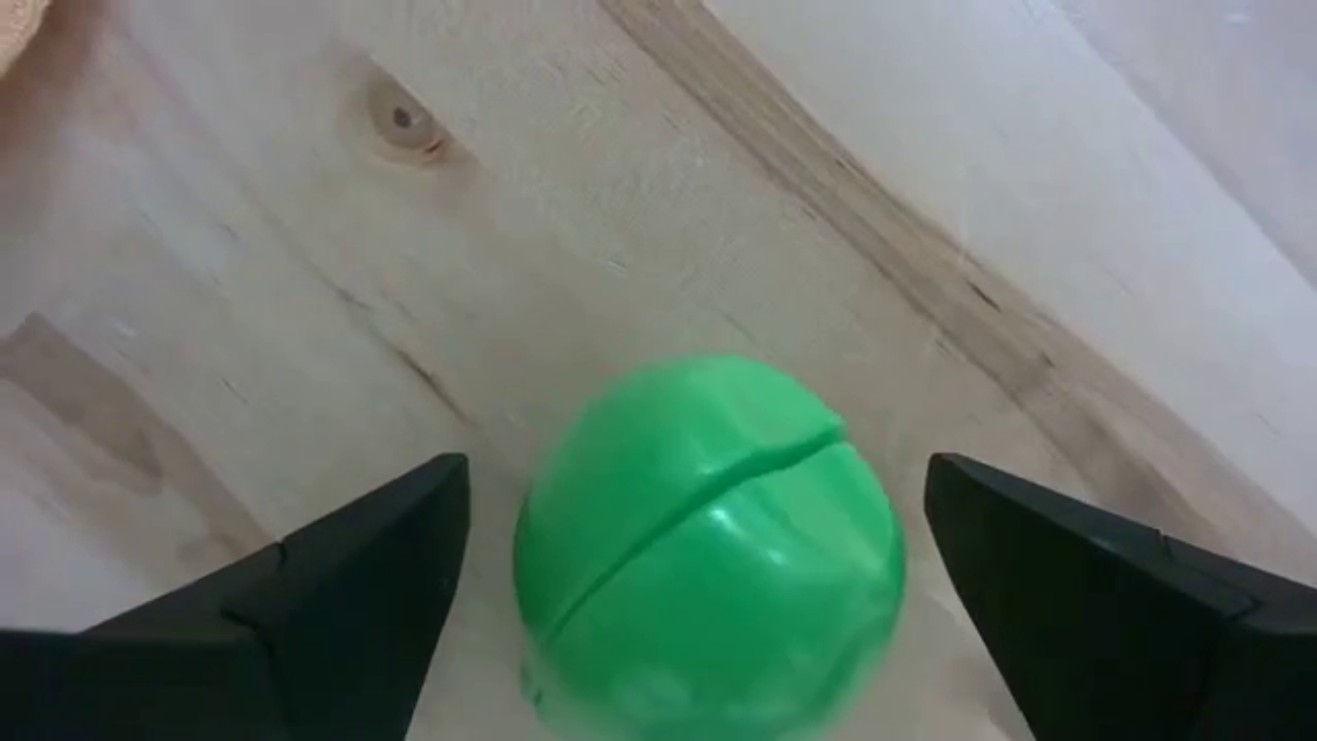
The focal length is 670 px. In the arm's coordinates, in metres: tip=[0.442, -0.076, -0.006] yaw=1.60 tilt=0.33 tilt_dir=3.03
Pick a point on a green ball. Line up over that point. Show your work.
Green ball: at (708, 546)
Spot straight below the gripper: (719, 481)
Gap right in the picture ≈ -0.004 m
Gap up in the picture ≈ -0.004 m
Picture right, in the arm's axes = (cos(yaw), sin(yaw)) = (cos(1.60), sin(1.60)) = (-0.029, 1.000)
Picture up, in the arm's axes = (-sin(yaw), cos(yaw)) = (-1.000, -0.029)
Move = gap right × picture right + gap up × picture up = -0.004 × (-0.029, 1.000) + (-0.004) × (-1.000, -0.029) = (0.004, -0.004) m
New position = tip + move = (0.442, -0.076) + (0.004, -0.004) = (0.446, -0.080) m
Length of the move = √(0.004² + (-0.004)²) = 0.006 m
Lined up before moving (within 0.02 m)? 0.006 < 0.02, so yes
